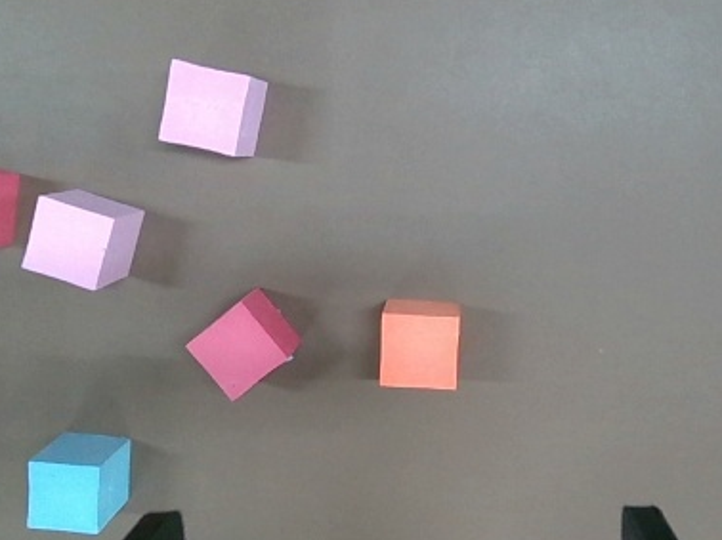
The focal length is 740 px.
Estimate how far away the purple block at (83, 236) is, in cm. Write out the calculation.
Physical size: about 7.3 cm
Edge pixels: (69, 281), (96, 196)
Size in pixels = sqrt((96 - 69)^2 + (281 - 196)^2) = 89 px
Depth = focal length * physical size / size in pixels = 740 * 7.3 / 89 = 60.7 cm
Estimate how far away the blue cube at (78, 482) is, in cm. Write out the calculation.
Physical size: about 8.0 cm
Edge pixels: (28, 480), (129, 485)
Size in pixels = sqrt((129 - 28)^2 + (485 - 480)^2) = 101 px
Depth = focal length * physical size / size in pixels = 740 * 8.0 / 101 = 58.6 cm
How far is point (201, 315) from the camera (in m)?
0.64
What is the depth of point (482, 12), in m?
0.60
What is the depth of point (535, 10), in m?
0.60
